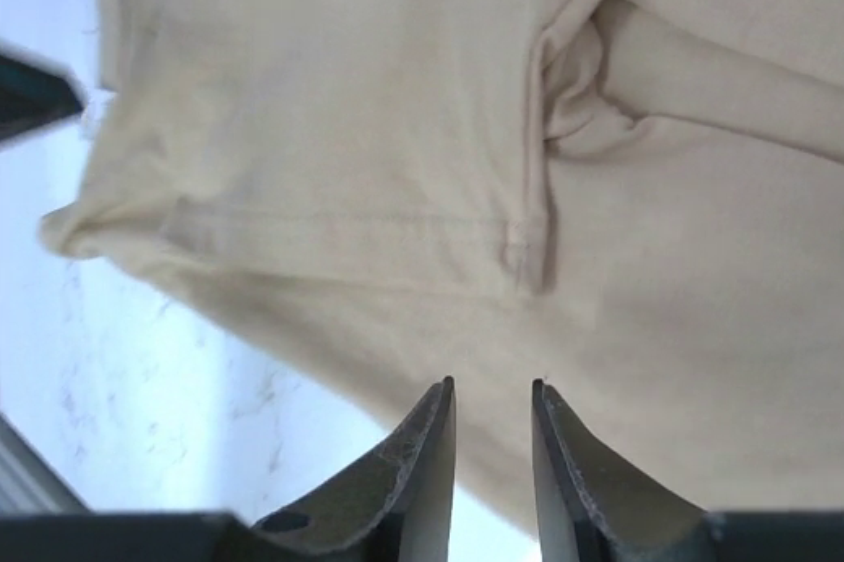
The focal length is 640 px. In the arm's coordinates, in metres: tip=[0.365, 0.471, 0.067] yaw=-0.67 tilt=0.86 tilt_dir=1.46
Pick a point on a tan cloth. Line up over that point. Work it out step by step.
Tan cloth: pixel (677, 169)
Spot straight below the gripper: (586, 351)
Error right in the image ≈ 0.027 m
Error up in the image ≈ 0.053 m
Image right, in the arm's axes = (cos(yaw), sin(yaw)) = (cos(-0.67), sin(-0.67)) = (0.784, -0.621)
Image up, in the arm's axes = (-sin(yaw), cos(yaw)) = (0.621, 0.784)
Move = error right · image right + error up · image up = 0.027 · (0.784, -0.621) + 0.053 · (0.621, 0.784) = (0.054, 0.025) m
Goal = tip + move = (0.365, 0.471) + (0.054, 0.025) = (0.419, 0.496) m
Length of the move = √(0.054² + 0.025²) = 0.060 m
Lined up already (within 0.02 m)? 0.060 ≥ 0.02, so no
